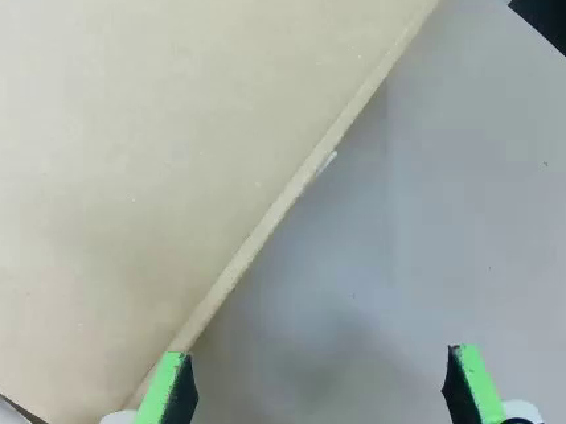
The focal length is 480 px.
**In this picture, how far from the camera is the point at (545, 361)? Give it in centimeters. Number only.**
26.6

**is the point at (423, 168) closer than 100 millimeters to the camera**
no

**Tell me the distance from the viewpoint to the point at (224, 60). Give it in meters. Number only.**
0.148

